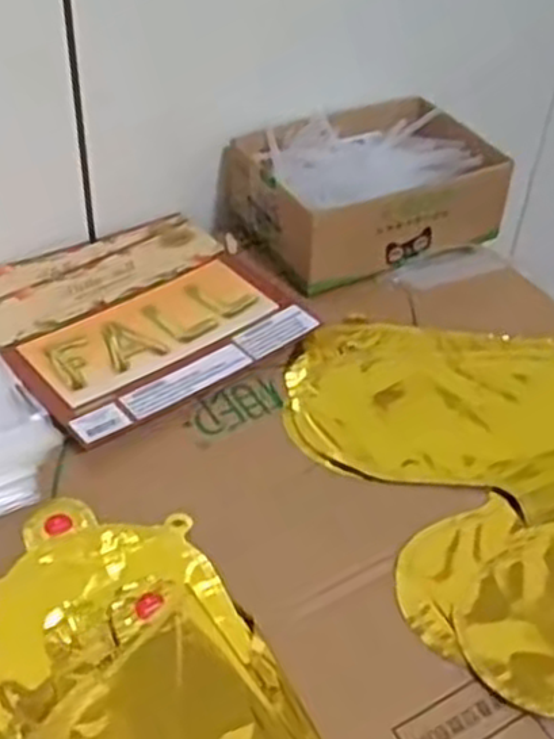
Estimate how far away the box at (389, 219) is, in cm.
71.3
